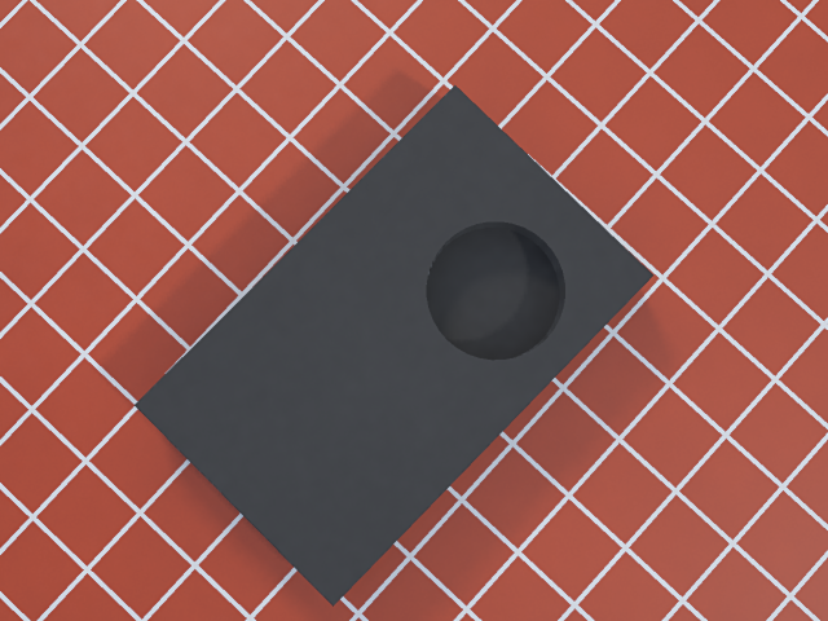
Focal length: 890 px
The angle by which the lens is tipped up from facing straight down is 4 degrees.
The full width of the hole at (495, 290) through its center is 4 cm.
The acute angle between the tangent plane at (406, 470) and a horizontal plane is 0 degrees.
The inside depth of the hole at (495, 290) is 1 cm.
